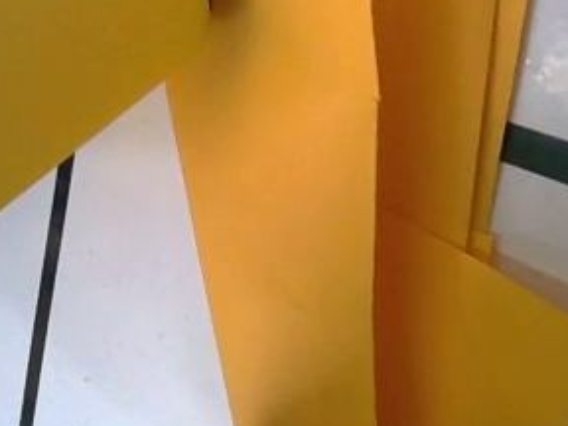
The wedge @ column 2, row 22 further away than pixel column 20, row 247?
No.
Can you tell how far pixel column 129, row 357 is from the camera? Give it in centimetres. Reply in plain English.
Roughly 12.1 cm from the viewpoint.
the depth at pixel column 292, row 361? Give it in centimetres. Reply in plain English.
I'd say 9.0 cm.
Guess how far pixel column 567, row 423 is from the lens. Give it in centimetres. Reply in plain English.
7.8 cm.
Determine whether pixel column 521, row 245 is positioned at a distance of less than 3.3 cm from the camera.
No.
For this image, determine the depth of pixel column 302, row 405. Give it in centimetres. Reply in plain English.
Somewhere near 9.1 cm.
